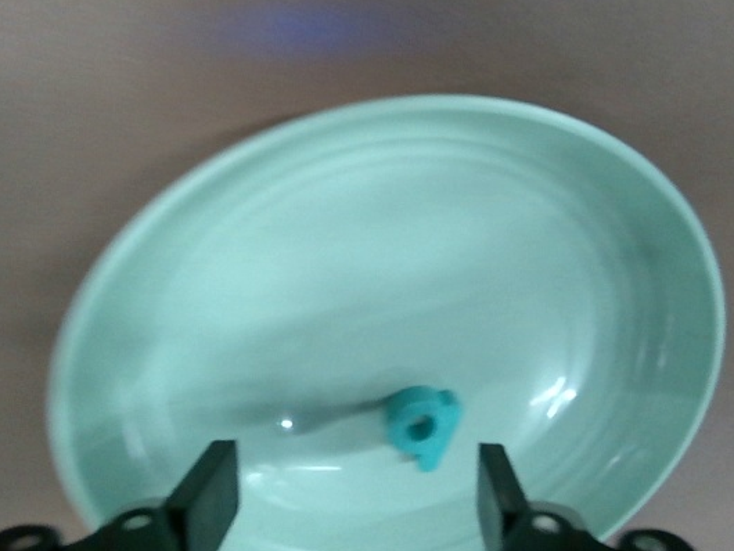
How far apart, point to point, are pixel column 85, row 80 and the green plate near column 615, row 213? A rough figure will do. Don't use digits. Answer "None" if you can't see it. one hundred forty-two millimetres
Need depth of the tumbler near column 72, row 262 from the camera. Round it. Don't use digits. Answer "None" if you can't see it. None
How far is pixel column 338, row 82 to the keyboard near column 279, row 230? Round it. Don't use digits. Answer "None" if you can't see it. None
